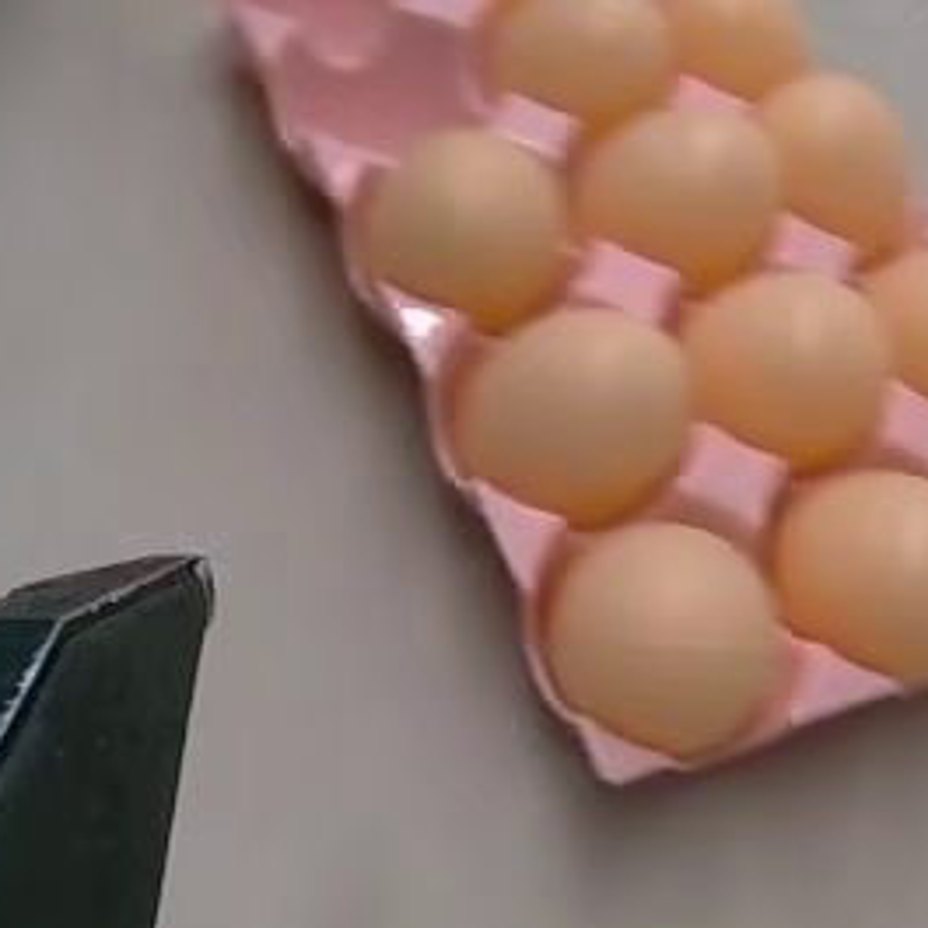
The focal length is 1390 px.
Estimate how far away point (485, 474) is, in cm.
24.3
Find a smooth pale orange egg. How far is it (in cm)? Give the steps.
Location: (688, 190)
Opposite edges: (598, 145), (772, 229)
Size in pixels = √((772 − 598)² + (229 − 145)²) = 193 px
Actual size ≈ 4.0 cm
Depth = focal length × actual size / size in pixels = 1390 × 4.0 / 193 = 28.8 cm
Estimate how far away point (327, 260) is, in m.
0.304
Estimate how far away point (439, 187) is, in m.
0.256
